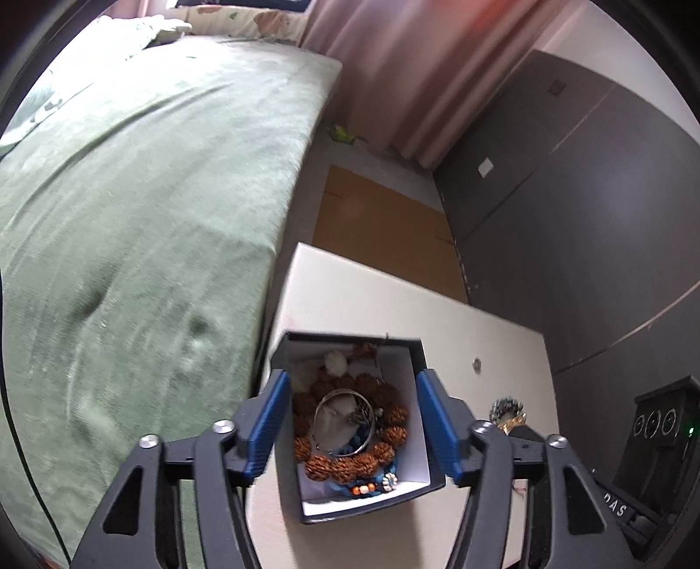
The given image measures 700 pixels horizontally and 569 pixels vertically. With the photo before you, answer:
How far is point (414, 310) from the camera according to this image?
29.7 centimetres

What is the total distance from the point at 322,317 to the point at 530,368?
13.14 inches

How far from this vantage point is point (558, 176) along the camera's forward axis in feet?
2.29

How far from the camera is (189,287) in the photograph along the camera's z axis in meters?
0.20

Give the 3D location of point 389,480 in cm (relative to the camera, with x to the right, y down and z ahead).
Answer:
(2.6, 12.5, 16.0)

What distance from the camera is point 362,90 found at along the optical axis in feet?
3.56

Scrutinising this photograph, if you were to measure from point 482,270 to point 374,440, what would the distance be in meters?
1.03

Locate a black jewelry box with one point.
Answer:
[420, 350]

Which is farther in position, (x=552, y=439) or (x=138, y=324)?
(x=138, y=324)

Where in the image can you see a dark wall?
(591, 197)

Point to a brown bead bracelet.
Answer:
[394, 433]

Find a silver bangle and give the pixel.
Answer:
[344, 423]

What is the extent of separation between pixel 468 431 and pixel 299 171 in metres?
0.39

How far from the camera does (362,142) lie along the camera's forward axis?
4.535 feet

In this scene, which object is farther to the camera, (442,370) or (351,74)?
(351,74)

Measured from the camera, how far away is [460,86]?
0.98 m

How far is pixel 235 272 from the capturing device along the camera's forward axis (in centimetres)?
22.7

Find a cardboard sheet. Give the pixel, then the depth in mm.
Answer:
(381, 215), 1118 mm

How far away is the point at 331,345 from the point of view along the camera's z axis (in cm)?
18.1

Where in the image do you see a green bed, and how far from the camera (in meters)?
[131,197], 0.206 meters

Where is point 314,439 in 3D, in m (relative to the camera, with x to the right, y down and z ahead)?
(-0.027, 0.095, 0.171)

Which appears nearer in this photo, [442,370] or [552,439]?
[552,439]

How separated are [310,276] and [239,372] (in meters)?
0.12
